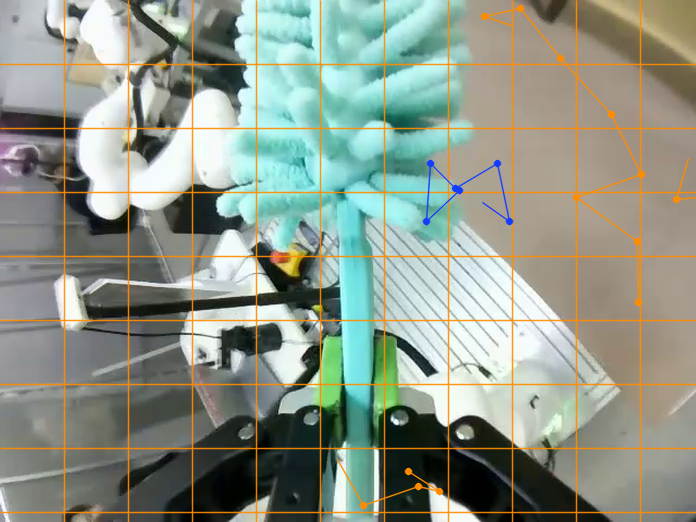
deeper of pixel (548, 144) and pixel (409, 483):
pixel (548, 144)
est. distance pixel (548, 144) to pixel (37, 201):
477 centimetres
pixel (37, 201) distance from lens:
338 centimetres
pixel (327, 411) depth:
11 centimetres
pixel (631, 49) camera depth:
44 centimetres
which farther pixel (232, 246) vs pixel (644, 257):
pixel (232, 246)
